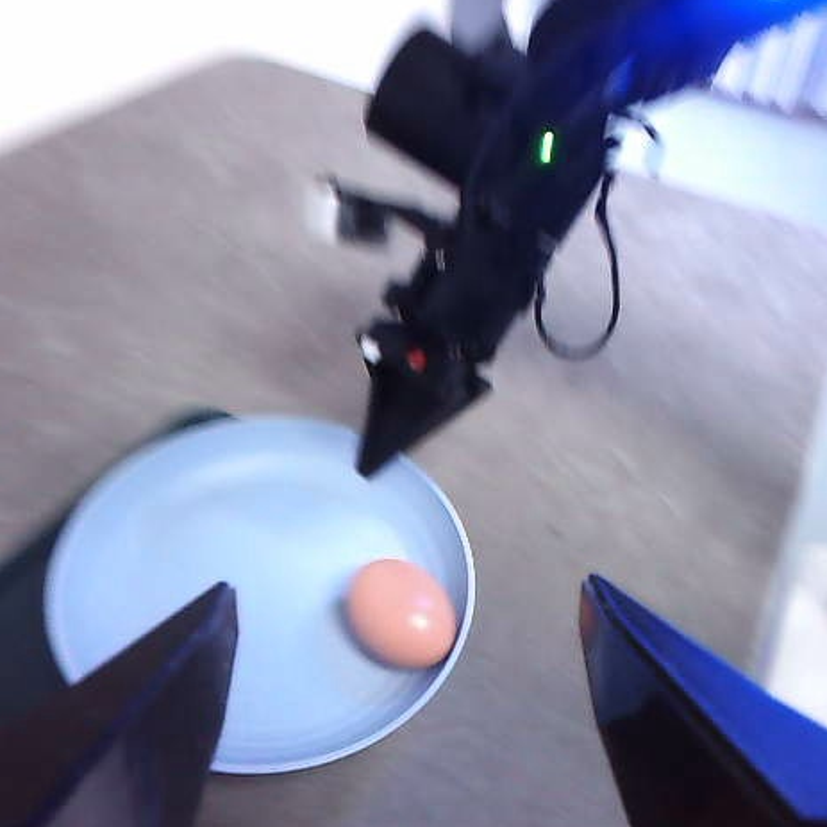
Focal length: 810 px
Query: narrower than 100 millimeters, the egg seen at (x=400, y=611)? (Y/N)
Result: Y.
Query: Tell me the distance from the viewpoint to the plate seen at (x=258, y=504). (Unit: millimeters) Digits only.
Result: 475
